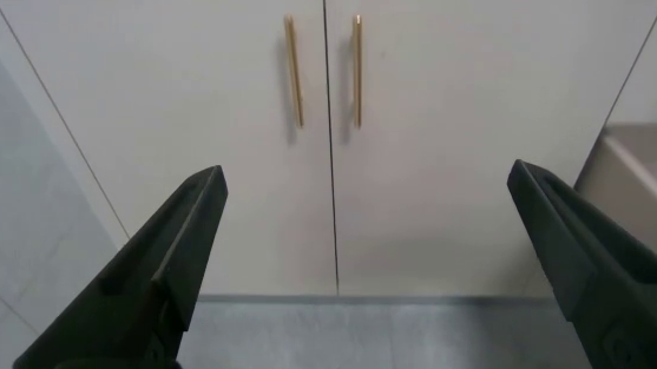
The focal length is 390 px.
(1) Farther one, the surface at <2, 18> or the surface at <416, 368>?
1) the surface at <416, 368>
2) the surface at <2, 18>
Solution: 1) the surface at <416, 368>
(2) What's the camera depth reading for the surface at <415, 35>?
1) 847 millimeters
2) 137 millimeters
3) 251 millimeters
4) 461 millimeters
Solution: 4) 461 millimeters
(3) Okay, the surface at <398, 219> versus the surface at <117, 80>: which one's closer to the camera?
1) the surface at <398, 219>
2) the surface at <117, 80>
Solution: 2) the surface at <117, 80>
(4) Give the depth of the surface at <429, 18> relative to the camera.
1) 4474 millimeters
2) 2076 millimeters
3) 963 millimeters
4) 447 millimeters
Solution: 4) 447 millimeters
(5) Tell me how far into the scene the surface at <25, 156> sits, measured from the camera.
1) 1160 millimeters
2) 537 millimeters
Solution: 2) 537 millimeters
